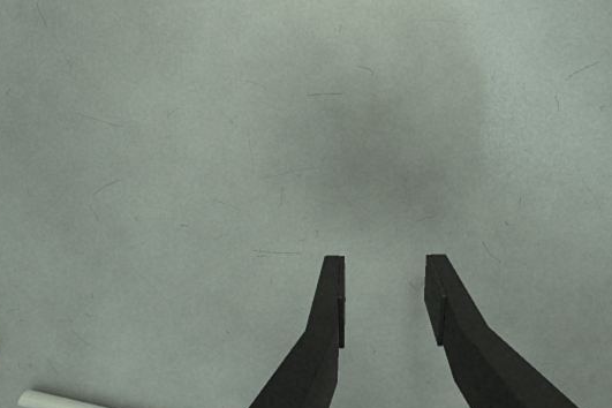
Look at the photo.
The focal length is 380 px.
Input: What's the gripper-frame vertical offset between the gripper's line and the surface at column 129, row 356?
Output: 5.1 cm down
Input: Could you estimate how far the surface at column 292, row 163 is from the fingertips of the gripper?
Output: 4.7 cm
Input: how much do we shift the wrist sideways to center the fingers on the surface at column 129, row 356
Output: 9.7 cm left
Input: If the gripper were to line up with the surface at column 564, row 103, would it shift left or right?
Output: right
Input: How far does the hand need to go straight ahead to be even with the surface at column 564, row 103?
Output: 2.1 cm
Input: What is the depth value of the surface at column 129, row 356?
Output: 14.7 cm
